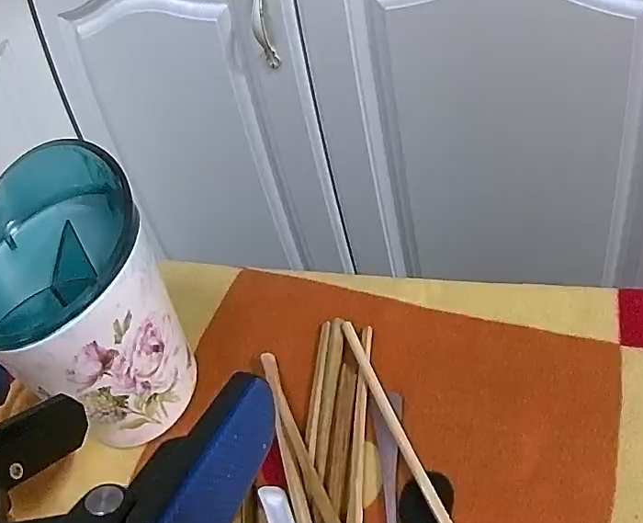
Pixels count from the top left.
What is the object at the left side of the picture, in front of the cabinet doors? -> It is a white container with pink flowers on it and a teal top.
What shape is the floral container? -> Roughly a cylinder
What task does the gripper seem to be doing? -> It seems to be handling or sorting thin sticks and utensils on the table.
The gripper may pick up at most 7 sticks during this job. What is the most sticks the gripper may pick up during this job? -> 7 sticks
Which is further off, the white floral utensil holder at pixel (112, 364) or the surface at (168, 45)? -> the surface at (168, 45)
